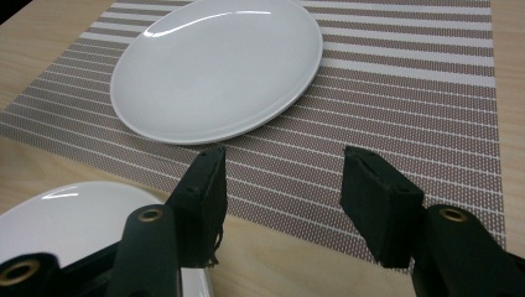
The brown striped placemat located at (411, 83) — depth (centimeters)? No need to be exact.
about 22 cm

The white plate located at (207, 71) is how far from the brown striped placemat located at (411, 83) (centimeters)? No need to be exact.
about 18 cm

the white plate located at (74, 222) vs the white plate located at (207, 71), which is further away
the white plate located at (207, 71)

